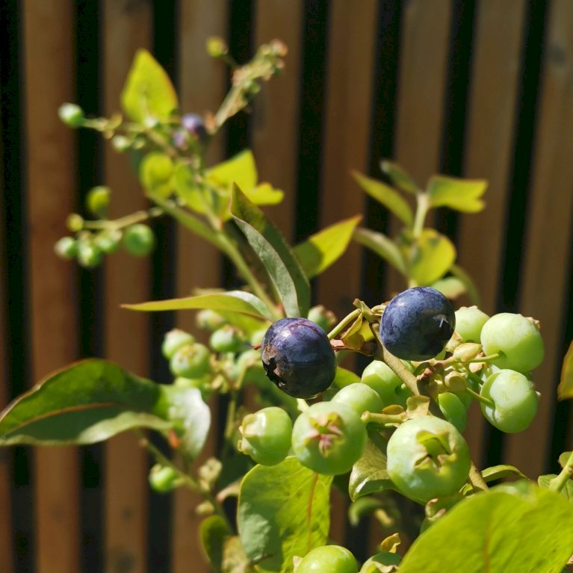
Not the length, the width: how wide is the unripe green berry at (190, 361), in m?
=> 0.010 meters.
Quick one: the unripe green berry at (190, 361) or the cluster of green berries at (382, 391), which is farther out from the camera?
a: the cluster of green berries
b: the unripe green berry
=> b
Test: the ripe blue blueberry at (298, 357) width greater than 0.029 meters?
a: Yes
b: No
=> b
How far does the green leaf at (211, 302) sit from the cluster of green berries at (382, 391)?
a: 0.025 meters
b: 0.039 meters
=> b
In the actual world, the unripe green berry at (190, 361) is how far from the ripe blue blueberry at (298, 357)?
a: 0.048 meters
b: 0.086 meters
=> b
